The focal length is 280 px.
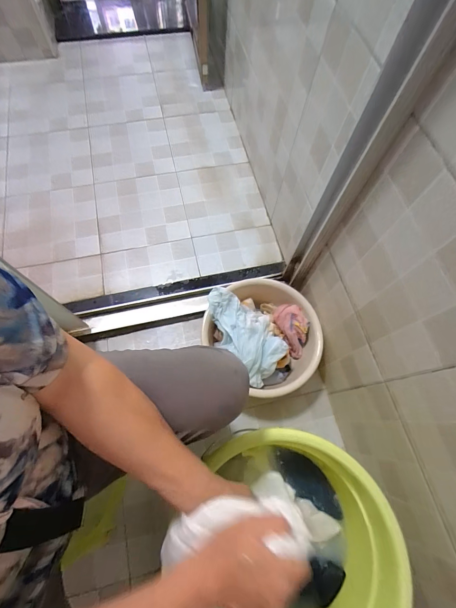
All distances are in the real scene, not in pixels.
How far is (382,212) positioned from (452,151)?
0.140 metres

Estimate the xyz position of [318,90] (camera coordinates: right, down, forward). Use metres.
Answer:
(0.191, -0.452, 0.615)

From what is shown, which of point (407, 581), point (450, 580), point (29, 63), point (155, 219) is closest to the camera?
point (407, 581)

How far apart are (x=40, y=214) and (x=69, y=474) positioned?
92.9 centimetres

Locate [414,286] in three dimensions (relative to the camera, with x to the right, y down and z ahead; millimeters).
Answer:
(286, -27, 441)

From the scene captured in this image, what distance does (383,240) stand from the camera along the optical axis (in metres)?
0.482

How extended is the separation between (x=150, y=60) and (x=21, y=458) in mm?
1457

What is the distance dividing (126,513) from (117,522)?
0.025 metres

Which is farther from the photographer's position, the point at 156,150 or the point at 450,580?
the point at 156,150

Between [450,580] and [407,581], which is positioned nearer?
[407,581]

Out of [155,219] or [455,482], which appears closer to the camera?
[455,482]

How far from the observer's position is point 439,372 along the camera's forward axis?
42.0 cm

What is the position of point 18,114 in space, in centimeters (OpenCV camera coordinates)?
(-82.3, -74.3, 111.9)

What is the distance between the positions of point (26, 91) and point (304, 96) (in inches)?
45.07

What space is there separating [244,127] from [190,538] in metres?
1.224

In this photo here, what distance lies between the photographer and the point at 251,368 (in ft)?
2.368

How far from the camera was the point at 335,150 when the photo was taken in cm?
57.1

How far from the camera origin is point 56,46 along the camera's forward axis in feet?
4.054

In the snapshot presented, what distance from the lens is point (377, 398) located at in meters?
0.586

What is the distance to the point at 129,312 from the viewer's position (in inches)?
33.25

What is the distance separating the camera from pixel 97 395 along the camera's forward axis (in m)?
0.301

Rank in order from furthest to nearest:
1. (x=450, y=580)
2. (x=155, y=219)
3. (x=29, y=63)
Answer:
(x=29, y=63), (x=155, y=219), (x=450, y=580)

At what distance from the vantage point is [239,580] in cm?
27.4
